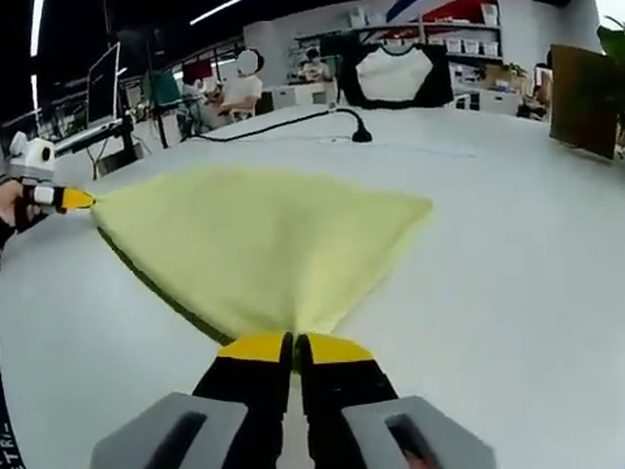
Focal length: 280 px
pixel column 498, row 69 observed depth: 195.0 cm
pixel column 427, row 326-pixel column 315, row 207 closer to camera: pixel column 427, row 326
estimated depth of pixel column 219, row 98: 232.4 cm
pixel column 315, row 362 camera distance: 8.6 cm
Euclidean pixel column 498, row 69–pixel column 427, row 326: 309.5 cm
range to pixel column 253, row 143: 55.7 cm
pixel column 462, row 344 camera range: 12.7 cm
